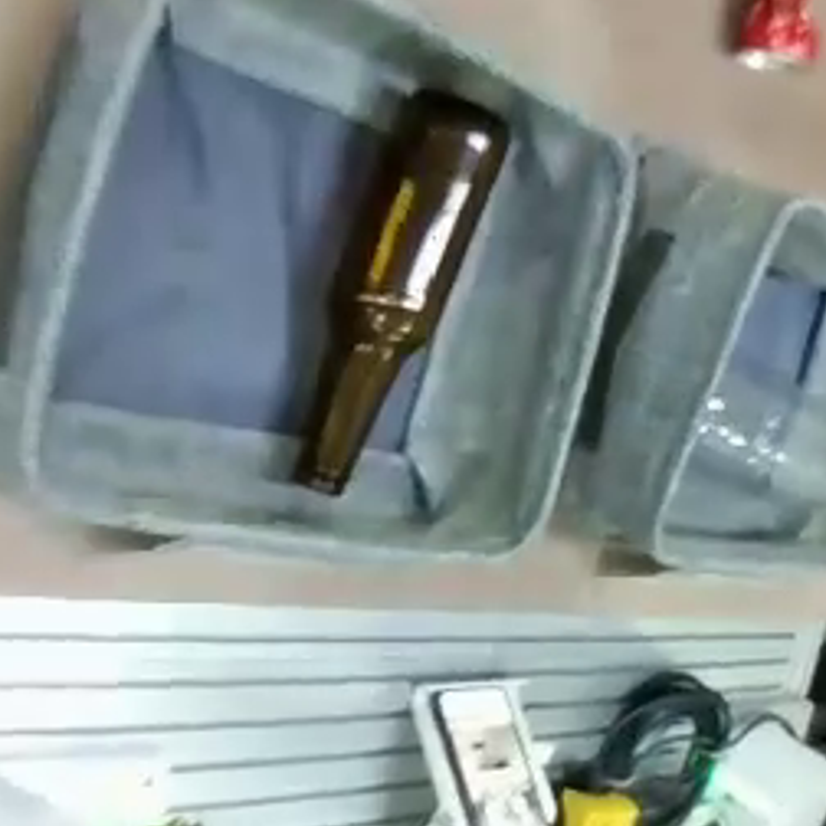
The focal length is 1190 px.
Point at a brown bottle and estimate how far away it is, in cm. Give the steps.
Position in the image: (444, 152)
Opposite edges: (310, 487), (464, 104)
Size in pixels = √((464 − 310)² + (487 − 104)²) = 413 px
Real size ≈ 19.1 cm
Depth = focal length × real size ÷ size in pixels = 1190 × 19.1 ÷ 413 = 55.0 cm
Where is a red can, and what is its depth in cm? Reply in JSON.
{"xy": [781, 37], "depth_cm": 68.6}
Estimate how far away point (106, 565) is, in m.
0.518
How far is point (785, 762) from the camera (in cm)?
117.6
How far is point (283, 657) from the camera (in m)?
0.786
